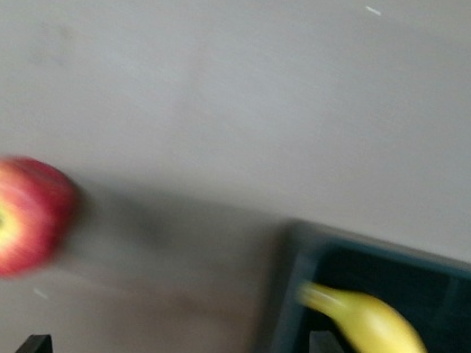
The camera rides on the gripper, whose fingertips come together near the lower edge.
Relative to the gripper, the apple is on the left.
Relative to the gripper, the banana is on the right.
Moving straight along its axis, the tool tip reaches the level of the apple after 2.8 in.
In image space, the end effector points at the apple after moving up.
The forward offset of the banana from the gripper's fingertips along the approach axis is 4.2 in.
